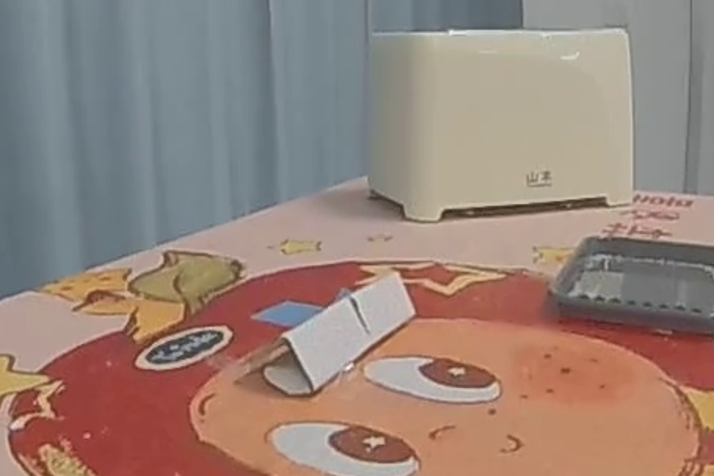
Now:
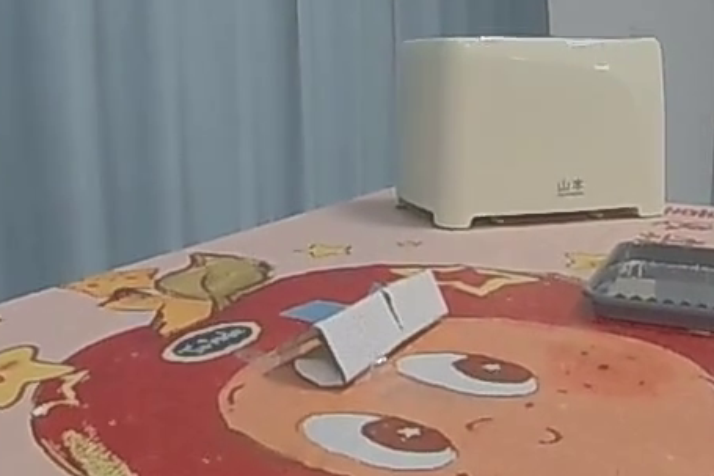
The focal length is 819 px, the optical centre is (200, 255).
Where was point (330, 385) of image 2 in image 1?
[298, 393]
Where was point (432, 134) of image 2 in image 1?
[402, 126]
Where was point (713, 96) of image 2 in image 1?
[686, 72]
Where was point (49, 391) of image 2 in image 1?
[25, 404]
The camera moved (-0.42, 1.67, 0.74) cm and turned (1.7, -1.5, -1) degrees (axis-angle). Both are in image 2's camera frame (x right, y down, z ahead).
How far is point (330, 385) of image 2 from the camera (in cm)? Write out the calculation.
Same point in image 1: (298, 393)
Lens distortion: small
With the camera's turn undone = (298, 393) rotated by (-1.7, 1.5, 1) degrees = (318, 421)
Shift in y = 421 - 385 = 36 px
Pixels from centre = 421 - 255 = 166 px
Depth = (focal length · move down - pixels from centre · move ahead) / shift = (819 · 1.67 - 166 · 0.74) / 36 = (1367.73 - 122.84) / 36 = 1244.89 / 36 = 34.6 cm
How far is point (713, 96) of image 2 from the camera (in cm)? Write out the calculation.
Same point in image 1: (686, 72)
Lens distortion: too large to triangulate
Estimated depth ≈ 247.1 cm
